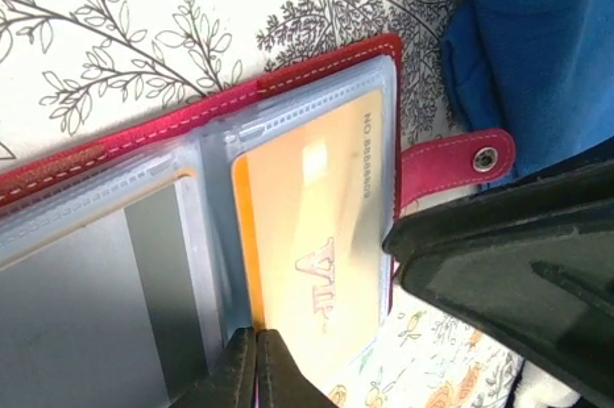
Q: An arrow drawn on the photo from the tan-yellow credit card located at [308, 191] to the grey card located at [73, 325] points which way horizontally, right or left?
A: Left.
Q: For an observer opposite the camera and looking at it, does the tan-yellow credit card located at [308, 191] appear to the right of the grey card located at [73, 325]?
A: No.
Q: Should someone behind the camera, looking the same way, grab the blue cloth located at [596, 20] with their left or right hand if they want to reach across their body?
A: Left.
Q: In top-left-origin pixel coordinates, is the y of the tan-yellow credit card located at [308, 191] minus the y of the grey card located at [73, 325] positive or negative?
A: Negative.
